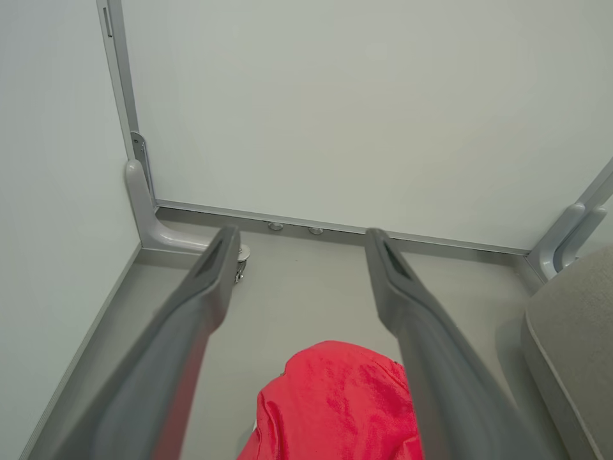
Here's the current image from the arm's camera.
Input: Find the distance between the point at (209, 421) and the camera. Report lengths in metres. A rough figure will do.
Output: 0.47 m
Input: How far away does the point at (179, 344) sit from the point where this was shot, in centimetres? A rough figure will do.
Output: 7 cm
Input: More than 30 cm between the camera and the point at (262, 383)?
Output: Yes
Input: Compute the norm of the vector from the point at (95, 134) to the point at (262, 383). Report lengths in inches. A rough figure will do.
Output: 18 in
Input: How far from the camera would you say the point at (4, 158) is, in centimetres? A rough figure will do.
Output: 26 cm
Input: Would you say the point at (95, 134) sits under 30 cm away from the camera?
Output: No
